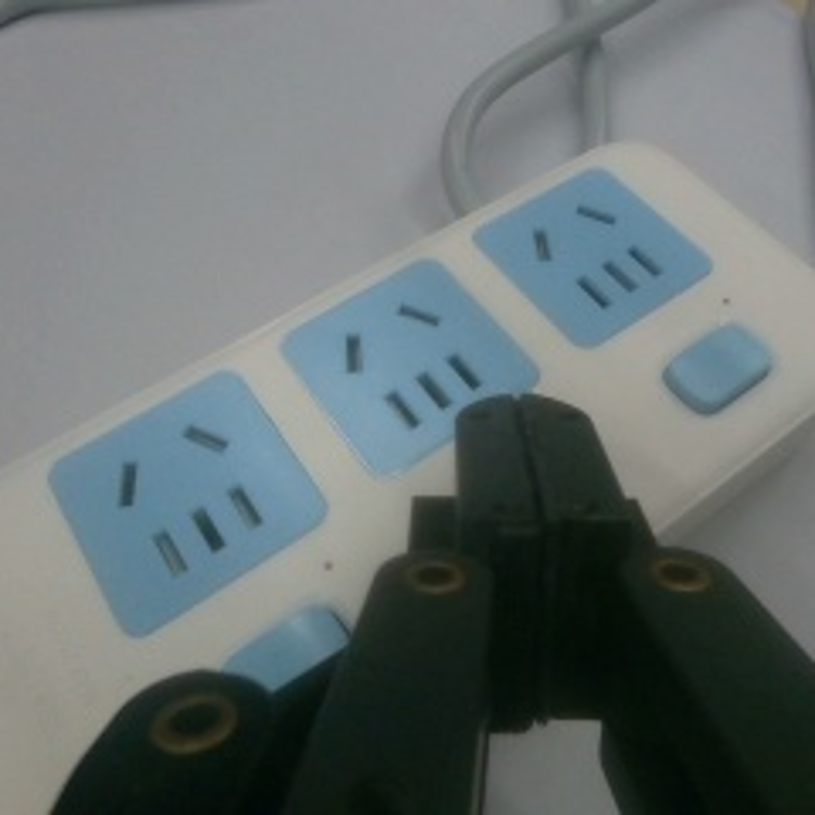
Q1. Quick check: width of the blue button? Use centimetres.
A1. 1.2

